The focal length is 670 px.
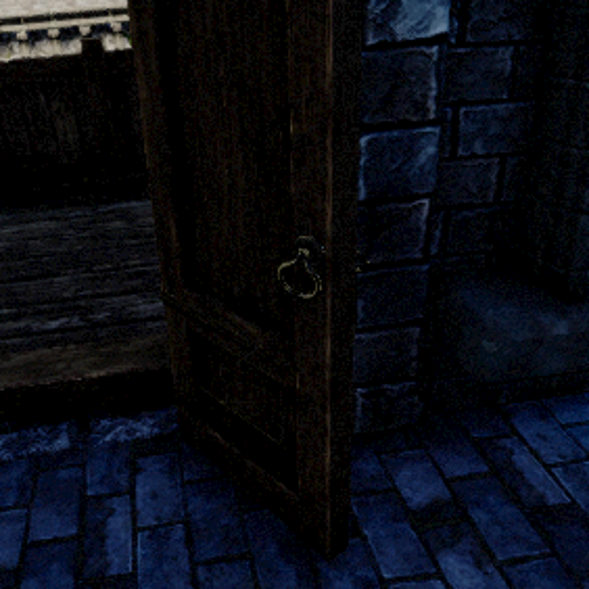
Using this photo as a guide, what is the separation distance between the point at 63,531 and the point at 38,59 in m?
4.09

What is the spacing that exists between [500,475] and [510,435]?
244 mm

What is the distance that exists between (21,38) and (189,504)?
70.3 ft

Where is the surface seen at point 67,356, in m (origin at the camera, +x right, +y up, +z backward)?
(-1.10, -0.29, -3.08)

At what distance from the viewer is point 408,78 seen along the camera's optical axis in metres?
2.10

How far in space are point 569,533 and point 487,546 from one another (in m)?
0.27

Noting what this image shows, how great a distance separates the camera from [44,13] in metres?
19.8

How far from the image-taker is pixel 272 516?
233cm

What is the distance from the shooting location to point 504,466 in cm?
257

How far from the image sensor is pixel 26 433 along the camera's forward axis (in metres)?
2.76

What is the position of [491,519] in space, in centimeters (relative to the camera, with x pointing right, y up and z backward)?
(64, -75, -234)

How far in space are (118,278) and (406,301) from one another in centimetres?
216

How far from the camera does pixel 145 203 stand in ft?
17.2

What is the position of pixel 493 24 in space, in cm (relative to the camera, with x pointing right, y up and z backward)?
(60, 84, -217)

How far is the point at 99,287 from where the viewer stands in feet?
12.9

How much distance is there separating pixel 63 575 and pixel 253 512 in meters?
0.67

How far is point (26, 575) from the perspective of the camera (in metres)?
2.08

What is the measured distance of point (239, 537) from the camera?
2241mm
